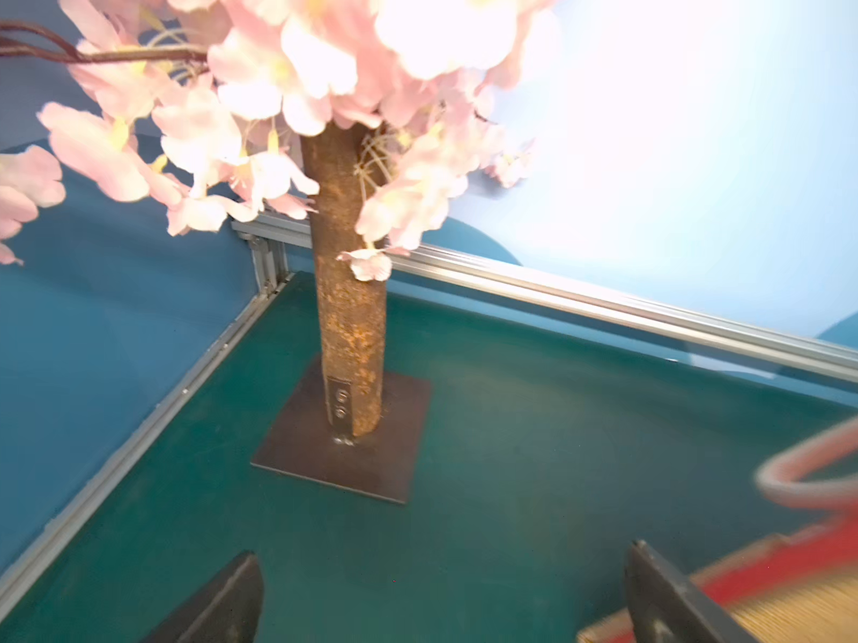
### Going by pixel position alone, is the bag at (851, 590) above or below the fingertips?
below

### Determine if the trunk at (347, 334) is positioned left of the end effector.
yes

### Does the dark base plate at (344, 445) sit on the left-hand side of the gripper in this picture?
yes

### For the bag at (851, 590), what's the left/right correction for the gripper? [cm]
15.6 centimetres to the right

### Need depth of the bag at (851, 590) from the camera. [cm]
about 13.6 centimetres

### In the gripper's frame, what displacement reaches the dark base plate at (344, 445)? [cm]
9.1 centimetres to the left, then 14.6 centimetres down, then 20.2 centimetres forward

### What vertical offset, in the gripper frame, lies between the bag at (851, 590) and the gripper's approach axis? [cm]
5.1 centimetres down

